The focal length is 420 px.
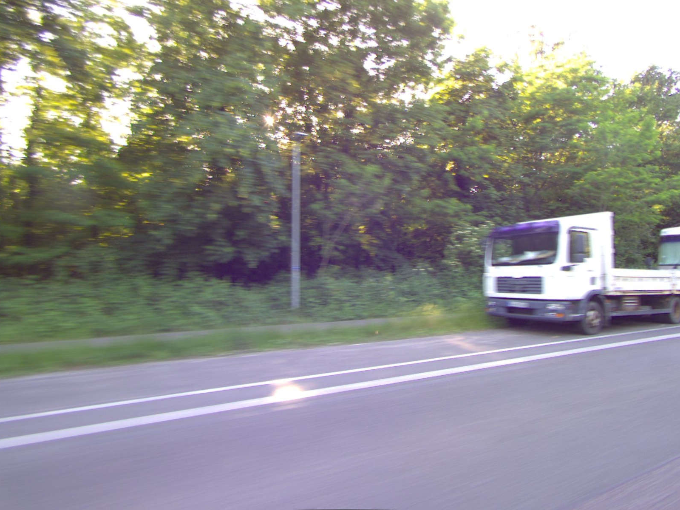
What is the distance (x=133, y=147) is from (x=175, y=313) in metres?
6.23

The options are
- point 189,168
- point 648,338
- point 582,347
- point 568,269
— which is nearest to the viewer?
point 582,347

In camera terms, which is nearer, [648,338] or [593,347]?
[593,347]

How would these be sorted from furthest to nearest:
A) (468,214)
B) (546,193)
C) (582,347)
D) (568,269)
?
(546,193) → (468,214) → (568,269) → (582,347)

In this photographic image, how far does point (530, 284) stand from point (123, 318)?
9.84m

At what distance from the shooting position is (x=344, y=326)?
9443mm

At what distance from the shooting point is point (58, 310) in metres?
10.3

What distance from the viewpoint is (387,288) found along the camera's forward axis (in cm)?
1498

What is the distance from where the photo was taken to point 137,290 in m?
12.1

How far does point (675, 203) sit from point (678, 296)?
27.7 m

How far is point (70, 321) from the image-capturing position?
978 cm

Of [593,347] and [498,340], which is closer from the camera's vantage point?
[593,347]

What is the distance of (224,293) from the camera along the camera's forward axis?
487 inches

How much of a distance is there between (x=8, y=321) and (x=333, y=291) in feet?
27.0

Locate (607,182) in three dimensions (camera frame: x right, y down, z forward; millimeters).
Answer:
(12617, -3296, 19493)

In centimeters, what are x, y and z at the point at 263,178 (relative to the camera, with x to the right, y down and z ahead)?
(-240, -230, 1319)

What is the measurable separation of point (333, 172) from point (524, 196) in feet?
46.0

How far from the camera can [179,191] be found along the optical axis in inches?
493

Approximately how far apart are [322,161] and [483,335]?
8.05 m

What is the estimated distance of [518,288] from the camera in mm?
9911

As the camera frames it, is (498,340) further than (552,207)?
No

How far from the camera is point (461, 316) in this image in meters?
10.9

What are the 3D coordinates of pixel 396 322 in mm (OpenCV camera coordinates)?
(1374, 1574, 10079)
